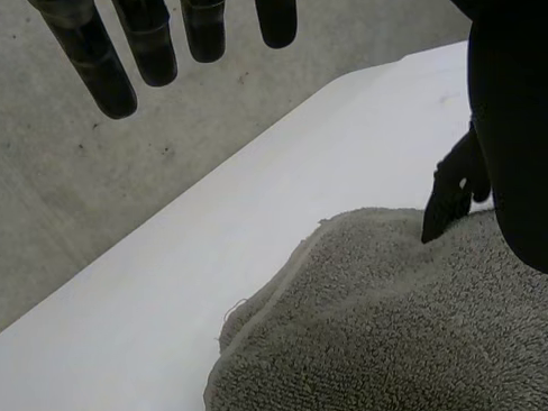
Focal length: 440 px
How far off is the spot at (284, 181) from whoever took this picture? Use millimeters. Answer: About 578 mm.
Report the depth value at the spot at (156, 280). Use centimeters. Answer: About 50.7 cm.
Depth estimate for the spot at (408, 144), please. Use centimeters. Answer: About 49.8 cm.
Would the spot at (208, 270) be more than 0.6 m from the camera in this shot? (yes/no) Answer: No.
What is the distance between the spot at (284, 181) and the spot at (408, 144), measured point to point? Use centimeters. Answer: About 16.5 cm.
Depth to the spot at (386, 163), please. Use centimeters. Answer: About 48.2 cm.
